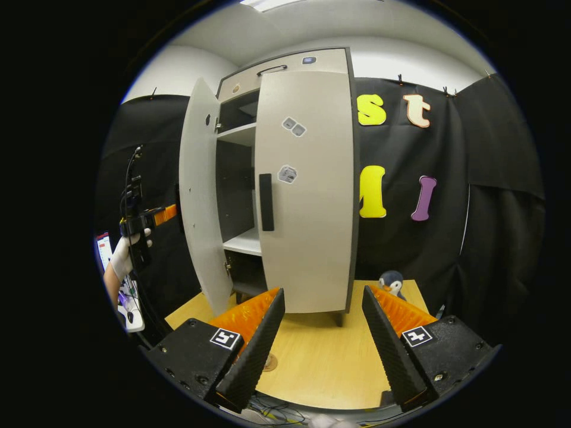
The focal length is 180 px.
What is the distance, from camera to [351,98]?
0.368m

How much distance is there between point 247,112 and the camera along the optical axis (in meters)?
0.712

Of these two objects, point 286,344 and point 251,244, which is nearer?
point 286,344

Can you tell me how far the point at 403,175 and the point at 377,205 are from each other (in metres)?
0.238

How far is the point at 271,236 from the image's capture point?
0.493 metres

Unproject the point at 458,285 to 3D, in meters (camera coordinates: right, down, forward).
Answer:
(1.034, 0.482, 0.590)

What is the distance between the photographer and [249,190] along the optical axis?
0.878m

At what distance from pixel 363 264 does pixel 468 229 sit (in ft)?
2.352

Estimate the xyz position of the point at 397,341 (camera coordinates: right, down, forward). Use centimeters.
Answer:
(5.2, 7.2, 5.2)

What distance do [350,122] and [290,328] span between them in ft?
2.614

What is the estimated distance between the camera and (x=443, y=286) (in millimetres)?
712

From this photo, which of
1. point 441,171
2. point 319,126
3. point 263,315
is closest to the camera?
point 263,315

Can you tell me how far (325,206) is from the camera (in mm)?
442

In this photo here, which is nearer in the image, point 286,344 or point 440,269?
point 286,344

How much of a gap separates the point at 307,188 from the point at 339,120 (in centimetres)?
22.5

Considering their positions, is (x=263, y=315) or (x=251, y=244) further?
(x=251, y=244)

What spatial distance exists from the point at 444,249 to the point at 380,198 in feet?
1.782

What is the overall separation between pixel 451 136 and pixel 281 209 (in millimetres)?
1063

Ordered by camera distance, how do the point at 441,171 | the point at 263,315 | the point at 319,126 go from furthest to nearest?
the point at 441,171 → the point at 319,126 → the point at 263,315

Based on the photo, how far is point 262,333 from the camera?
0.269 ft

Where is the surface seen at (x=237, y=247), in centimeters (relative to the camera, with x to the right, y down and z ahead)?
(-19.2, 14.4, 68.0)

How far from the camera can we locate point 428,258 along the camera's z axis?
763mm

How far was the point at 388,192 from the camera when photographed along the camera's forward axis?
32.02 inches
